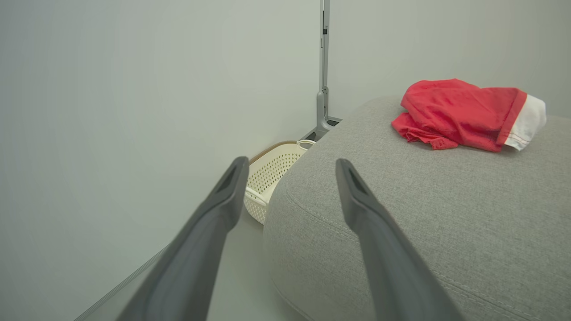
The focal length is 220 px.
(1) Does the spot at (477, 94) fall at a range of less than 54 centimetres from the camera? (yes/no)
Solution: yes
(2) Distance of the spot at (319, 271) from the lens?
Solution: roughly 27.9 centimetres
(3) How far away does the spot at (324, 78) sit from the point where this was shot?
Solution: roughly 108.0 centimetres
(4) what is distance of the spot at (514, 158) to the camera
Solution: roughly 29.2 centimetres
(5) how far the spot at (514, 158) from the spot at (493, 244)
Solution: roughly 16.3 centimetres
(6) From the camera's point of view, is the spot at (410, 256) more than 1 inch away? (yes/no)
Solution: yes
